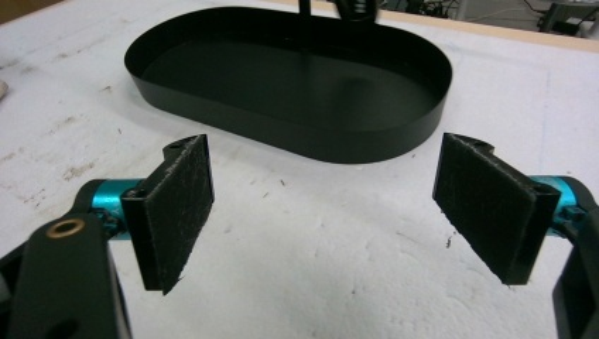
Comparing how far the surface at (408, 252) and the surface at (331, 126) are from the camera, the farther is the surface at (331, 126).
The range from the camera to the surface at (516, 112) is 24 cm.
The estimated distance from the surface at (408, 252) to the surface at (101, 21) is 50 cm.
